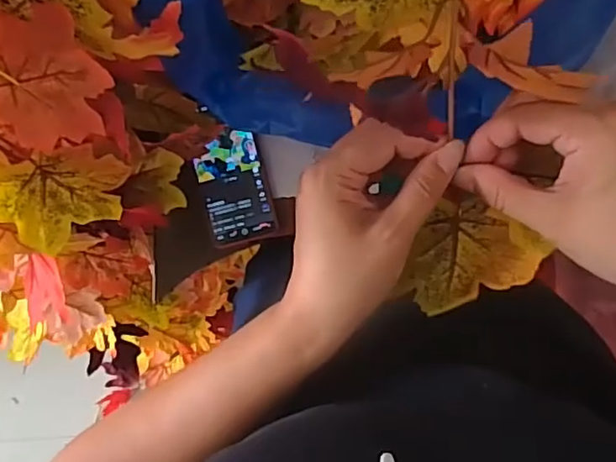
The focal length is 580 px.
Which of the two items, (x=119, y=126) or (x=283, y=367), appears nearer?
(x=283, y=367)

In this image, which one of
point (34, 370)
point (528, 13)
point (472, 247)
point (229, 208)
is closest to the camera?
point (472, 247)

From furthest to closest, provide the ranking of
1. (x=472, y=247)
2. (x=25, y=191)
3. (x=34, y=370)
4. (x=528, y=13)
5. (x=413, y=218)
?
(x=34, y=370)
(x=528, y=13)
(x=25, y=191)
(x=472, y=247)
(x=413, y=218)

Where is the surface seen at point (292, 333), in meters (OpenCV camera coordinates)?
(-0.008, 0.055, 0.313)

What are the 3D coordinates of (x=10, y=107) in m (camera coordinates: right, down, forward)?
(-0.194, -0.080, 0.382)

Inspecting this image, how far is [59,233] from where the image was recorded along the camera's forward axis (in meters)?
0.40

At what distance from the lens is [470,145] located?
31.4 centimetres

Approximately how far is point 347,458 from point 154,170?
1.267 feet

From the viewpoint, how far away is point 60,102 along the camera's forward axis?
0.39m

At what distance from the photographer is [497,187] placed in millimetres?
305

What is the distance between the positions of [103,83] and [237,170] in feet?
0.91

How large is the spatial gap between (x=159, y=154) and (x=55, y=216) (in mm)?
166

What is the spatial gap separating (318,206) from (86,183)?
0.20 meters

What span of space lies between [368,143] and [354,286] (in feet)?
0.25

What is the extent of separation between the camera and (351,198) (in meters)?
0.31

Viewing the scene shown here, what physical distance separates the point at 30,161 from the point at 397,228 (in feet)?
0.88

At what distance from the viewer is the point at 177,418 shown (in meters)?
0.33

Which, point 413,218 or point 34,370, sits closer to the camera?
point 413,218

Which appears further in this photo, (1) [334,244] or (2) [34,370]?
(2) [34,370]

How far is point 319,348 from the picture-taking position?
31.8cm

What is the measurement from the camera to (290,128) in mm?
453

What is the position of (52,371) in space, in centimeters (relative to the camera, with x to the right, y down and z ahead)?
(-71.5, 39.4, 163.5)

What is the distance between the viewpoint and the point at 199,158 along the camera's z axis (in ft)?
2.15
